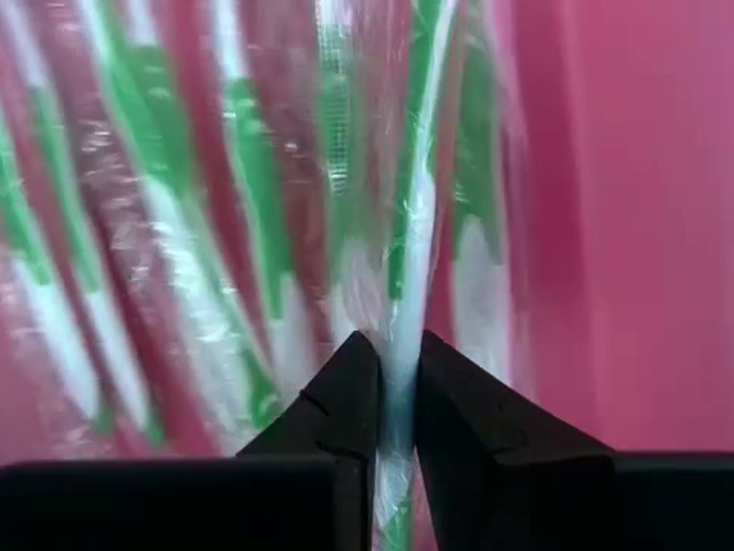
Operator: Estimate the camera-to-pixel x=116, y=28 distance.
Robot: Approximately 0.122 m.
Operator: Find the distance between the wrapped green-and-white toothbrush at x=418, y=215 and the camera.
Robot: I'd estimate 0.106 m.
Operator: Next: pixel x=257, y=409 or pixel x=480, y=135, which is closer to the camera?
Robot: Pixel x=480, y=135.
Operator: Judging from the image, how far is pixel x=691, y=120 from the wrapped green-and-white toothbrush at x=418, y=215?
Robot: Close to 0.060 m.
